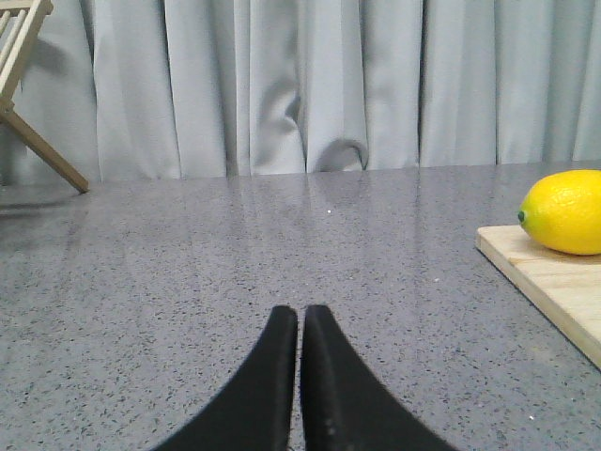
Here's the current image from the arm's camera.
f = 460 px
Does the yellow lemon @ (560,210) lie closer than 60 cm to the tips of the claw? Yes
